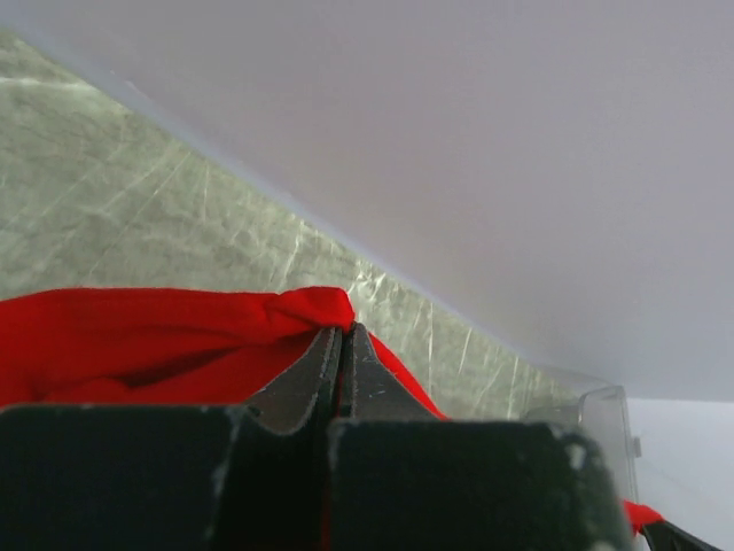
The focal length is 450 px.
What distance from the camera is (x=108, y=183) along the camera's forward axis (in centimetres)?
23.8

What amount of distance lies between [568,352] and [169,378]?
571mm

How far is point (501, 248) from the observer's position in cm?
35.9

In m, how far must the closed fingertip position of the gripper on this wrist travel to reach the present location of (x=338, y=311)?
0.011

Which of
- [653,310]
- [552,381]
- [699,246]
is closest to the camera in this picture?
[699,246]

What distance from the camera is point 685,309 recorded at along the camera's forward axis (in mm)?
416

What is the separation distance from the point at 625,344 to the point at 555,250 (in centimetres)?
28.3

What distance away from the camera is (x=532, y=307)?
47.2 cm

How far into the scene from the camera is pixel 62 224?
21.9 centimetres

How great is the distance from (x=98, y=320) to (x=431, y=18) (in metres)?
0.181

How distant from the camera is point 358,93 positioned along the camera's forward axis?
22.6 centimetres

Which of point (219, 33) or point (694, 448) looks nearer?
point (219, 33)

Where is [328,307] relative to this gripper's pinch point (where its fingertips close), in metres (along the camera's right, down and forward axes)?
(-0.007, -0.007, 0.011)

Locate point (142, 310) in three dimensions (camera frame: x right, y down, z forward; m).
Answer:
(-0.093, 0.013, 0.186)

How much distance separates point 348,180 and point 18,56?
18.3cm

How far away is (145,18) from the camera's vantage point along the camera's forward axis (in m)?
0.202

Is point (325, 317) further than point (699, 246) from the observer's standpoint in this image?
No

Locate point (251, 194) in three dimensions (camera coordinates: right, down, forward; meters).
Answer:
(-0.079, -0.058, 0.312)

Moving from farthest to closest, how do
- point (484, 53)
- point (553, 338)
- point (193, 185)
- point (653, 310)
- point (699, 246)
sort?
point (553, 338) → point (653, 310) → point (699, 246) → point (193, 185) → point (484, 53)

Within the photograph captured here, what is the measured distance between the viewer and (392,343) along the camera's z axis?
41.9 cm

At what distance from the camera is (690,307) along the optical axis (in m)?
0.409

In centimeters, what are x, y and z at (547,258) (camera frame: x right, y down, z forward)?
(14.8, -1.6, 36.4)

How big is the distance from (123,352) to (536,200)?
249 millimetres

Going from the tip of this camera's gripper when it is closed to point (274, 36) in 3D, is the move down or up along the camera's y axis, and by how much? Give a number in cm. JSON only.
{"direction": "up", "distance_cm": 12.7}

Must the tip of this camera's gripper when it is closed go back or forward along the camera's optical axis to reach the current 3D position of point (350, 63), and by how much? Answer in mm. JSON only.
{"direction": "forward", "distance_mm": 59}

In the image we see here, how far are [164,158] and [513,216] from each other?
229mm

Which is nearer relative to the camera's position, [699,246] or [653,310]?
[699,246]
